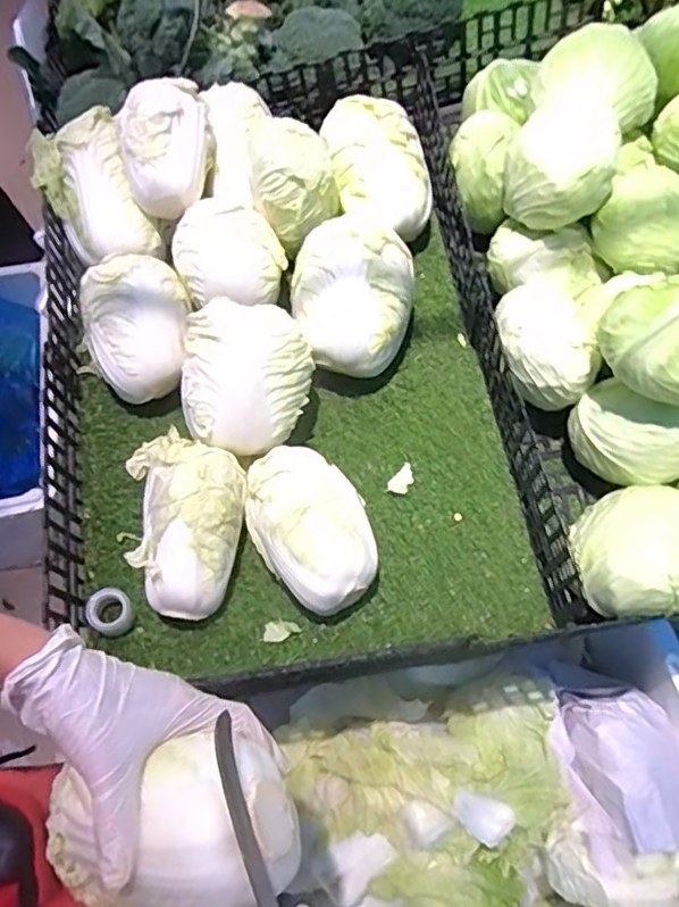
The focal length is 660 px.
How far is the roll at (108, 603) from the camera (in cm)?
65.2
